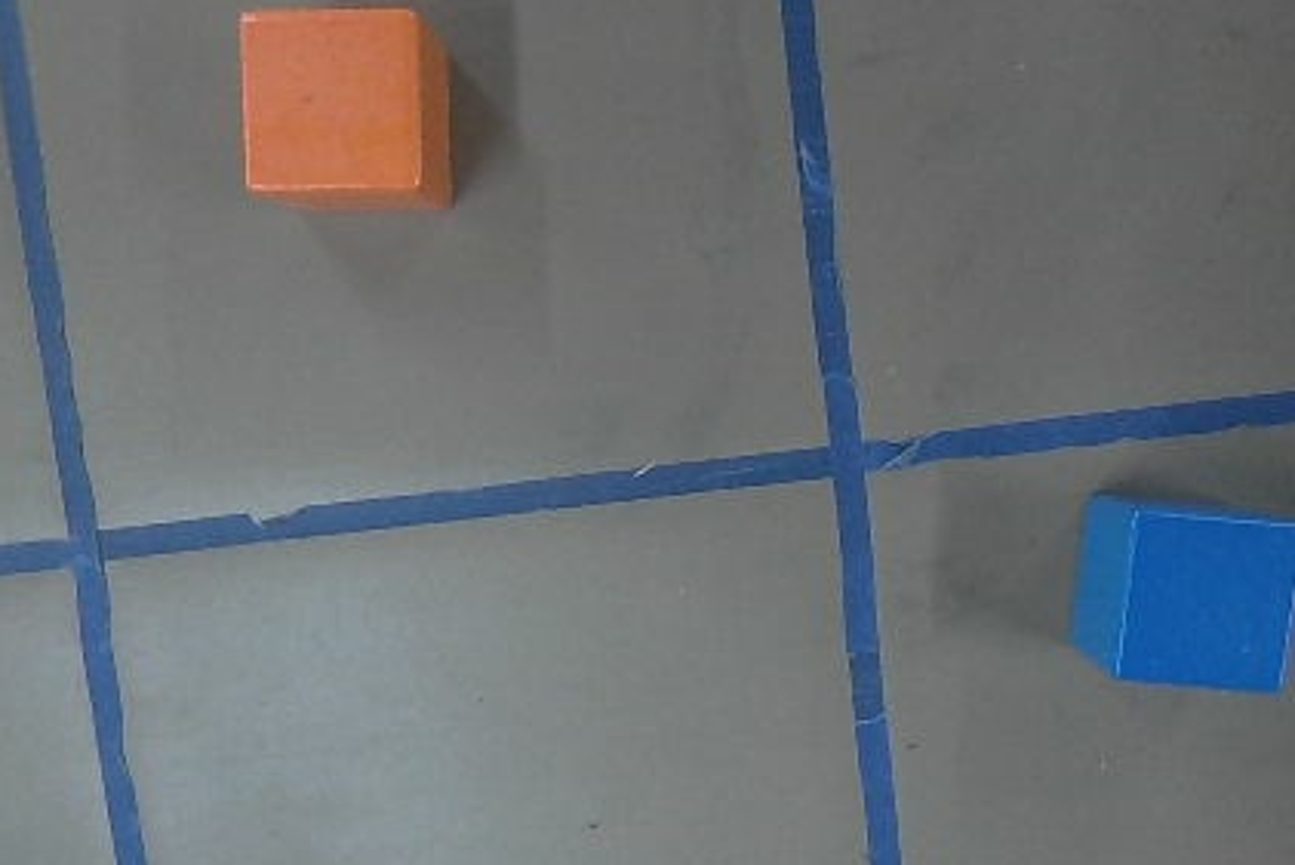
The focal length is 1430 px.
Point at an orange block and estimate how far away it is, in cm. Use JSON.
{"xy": [342, 84], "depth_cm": 39.0}
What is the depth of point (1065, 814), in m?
0.46
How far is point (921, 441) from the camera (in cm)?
44.7
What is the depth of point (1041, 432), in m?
0.45
